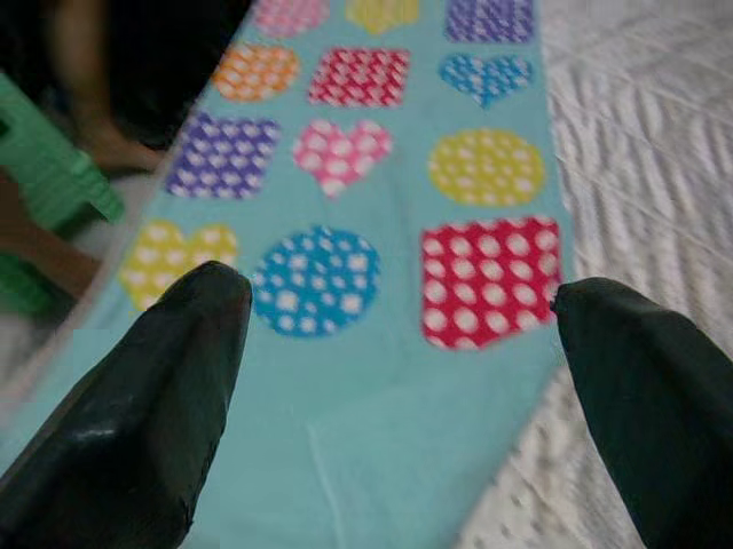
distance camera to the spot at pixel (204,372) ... 7.4 cm
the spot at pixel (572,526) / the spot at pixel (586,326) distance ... 30.3 cm
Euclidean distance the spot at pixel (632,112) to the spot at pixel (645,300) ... 60.9 cm
